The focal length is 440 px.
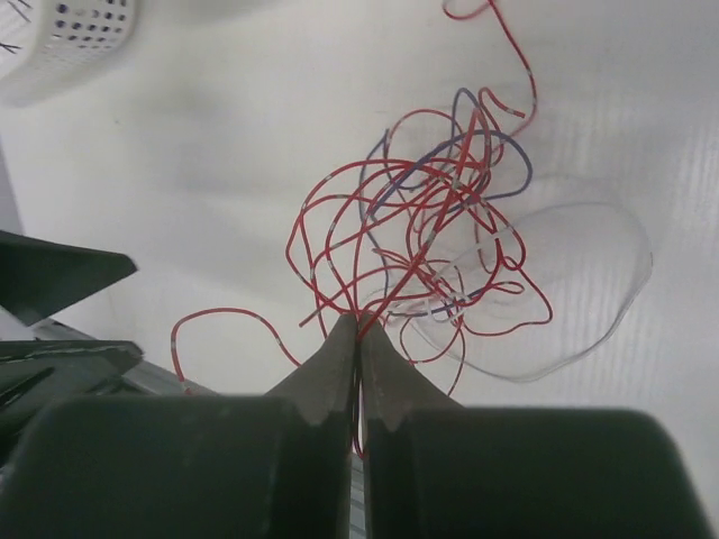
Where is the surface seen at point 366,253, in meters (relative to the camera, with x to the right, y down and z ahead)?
(0.004, -0.015, 0.304)

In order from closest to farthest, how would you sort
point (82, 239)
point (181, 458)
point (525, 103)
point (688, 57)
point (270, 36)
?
1. point (181, 458)
2. point (688, 57)
3. point (525, 103)
4. point (270, 36)
5. point (82, 239)

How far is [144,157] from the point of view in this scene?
0.41 metres

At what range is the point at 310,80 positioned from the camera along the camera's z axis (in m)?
0.29

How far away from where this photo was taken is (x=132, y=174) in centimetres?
43.5

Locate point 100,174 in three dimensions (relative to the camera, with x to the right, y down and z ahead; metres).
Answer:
(-0.280, -0.109, 0.468)

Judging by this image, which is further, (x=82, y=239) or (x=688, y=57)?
(x=82, y=239)

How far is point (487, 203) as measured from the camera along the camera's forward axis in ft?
0.82

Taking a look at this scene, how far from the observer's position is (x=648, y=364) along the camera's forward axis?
0.742ft

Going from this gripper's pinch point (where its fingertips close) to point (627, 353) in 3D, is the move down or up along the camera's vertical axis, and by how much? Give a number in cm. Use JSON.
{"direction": "down", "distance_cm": 2.4}

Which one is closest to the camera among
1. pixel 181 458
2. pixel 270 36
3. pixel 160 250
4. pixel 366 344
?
pixel 181 458

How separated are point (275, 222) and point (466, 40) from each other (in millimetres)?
186

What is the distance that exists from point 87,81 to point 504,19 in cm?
41.3

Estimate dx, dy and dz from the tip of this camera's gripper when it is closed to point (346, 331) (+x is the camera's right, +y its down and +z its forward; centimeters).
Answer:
(-0.3, -0.2, -2.9)

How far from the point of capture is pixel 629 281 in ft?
0.72

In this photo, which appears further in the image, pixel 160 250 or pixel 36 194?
pixel 36 194

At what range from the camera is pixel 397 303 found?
30.2cm

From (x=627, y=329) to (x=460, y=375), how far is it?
0.342 feet

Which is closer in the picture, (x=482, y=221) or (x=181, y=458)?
(x=181, y=458)

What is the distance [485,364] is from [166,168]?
1.067ft

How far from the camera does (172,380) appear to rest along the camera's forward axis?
0.50m

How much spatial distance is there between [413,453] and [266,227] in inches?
13.10

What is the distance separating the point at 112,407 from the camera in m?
0.03

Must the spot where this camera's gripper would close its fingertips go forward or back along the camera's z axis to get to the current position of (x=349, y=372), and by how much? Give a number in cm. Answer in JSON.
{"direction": "back", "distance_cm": 5.7}

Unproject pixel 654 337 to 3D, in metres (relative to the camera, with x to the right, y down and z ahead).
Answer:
(0.150, 0.032, 0.221)

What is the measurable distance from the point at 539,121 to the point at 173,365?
44.2 cm

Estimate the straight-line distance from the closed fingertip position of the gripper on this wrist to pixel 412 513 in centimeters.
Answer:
11.8
